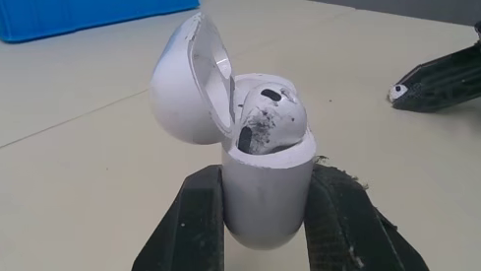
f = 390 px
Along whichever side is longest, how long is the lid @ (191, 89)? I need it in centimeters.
2.9 cm

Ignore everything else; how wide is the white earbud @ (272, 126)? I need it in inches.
0.5 in

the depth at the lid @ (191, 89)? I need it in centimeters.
7.6 cm

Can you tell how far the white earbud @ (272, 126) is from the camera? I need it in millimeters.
76 mm

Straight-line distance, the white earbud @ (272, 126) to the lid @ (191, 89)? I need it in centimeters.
1.8 cm

